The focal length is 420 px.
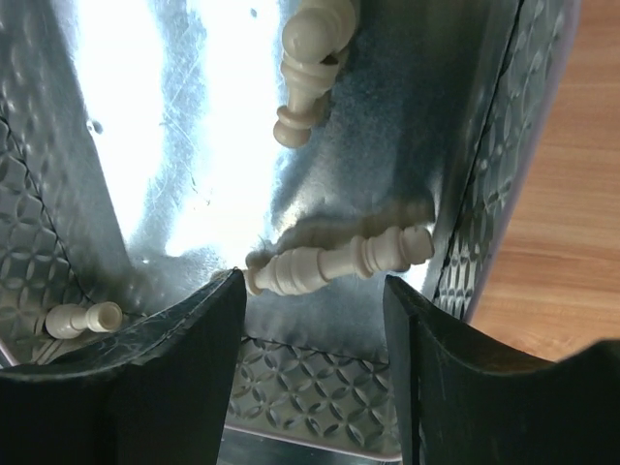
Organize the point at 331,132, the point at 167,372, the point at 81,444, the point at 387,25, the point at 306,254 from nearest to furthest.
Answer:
the point at 81,444 → the point at 167,372 → the point at 387,25 → the point at 331,132 → the point at 306,254

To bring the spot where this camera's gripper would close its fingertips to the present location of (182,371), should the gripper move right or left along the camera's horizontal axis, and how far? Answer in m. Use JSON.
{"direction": "left", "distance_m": 0.027}

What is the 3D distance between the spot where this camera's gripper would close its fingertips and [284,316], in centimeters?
5.1

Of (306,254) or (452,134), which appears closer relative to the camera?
(452,134)

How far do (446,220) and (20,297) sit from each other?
0.580 ft

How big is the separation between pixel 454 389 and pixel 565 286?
12.2 centimetres

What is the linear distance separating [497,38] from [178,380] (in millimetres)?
113

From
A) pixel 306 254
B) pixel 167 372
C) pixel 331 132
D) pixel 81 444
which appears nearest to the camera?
pixel 81 444

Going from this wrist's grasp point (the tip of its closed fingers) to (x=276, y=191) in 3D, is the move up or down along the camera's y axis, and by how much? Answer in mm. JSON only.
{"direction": "up", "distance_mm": 32}

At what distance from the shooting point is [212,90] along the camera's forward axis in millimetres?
136

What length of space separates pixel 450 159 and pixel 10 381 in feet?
0.40

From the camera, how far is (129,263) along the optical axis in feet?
0.64

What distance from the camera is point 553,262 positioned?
0.15 metres

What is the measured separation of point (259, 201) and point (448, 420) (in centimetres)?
11.2

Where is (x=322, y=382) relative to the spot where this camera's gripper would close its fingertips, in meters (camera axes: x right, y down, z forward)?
(0.005, 0.051, 0.041)

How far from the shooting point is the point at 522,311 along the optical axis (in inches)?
6.48

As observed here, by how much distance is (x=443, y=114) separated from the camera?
0.12 meters

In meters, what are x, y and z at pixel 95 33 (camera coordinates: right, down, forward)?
(-0.068, -0.063, 0.133)

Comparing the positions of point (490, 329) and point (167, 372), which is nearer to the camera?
point (167, 372)

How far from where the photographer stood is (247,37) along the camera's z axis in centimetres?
12.3

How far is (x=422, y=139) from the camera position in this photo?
12.9 centimetres

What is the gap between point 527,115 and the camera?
0.272 ft

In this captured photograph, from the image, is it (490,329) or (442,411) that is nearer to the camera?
(442,411)

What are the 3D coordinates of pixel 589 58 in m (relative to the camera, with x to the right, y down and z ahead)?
(0.075, -0.047, 0.107)

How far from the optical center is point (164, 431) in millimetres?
75

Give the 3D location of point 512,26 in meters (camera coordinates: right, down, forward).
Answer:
(0.052, -0.053, 0.104)

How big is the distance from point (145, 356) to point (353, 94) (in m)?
0.09
